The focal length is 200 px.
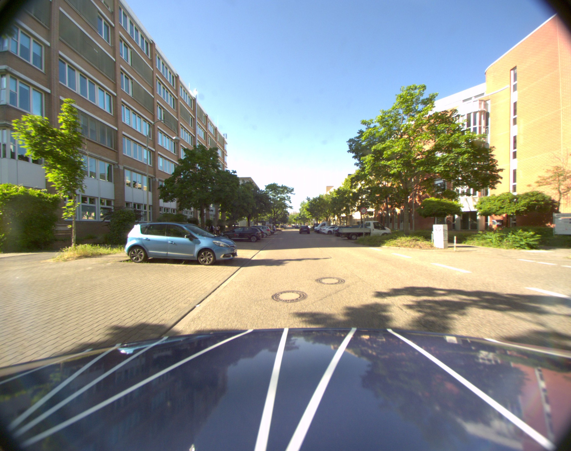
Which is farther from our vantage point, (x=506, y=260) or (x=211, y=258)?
(x=506, y=260)

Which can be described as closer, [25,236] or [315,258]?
[315,258]

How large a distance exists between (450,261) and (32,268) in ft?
52.1

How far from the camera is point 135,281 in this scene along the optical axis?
18.7ft

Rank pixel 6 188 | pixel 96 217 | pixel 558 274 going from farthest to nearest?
pixel 96 217 > pixel 6 188 > pixel 558 274

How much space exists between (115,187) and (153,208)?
5733mm

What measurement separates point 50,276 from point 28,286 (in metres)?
1.08

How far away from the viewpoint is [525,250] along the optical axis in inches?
454

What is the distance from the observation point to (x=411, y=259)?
915 centimetres

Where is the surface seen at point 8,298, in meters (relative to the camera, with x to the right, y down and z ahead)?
(-5.78, 1.46, 4.16)

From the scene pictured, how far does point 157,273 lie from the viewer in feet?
22.0

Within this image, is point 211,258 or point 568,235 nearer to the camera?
point 211,258

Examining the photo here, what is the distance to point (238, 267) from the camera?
8336 mm

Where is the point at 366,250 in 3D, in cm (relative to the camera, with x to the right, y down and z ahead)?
(478, 139, 1202)

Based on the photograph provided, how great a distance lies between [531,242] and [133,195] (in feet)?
109

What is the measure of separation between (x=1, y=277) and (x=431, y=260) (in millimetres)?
14693

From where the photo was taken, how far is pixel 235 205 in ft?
70.1

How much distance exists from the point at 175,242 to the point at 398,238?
13.9m

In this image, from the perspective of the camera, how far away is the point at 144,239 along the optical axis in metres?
7.75

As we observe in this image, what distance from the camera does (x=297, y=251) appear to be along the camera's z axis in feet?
40.1

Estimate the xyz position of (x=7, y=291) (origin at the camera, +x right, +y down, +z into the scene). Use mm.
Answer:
(-6371, 1445, 4574)

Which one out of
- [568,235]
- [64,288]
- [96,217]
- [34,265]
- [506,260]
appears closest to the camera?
[64,288]

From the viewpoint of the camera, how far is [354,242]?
17651 mm
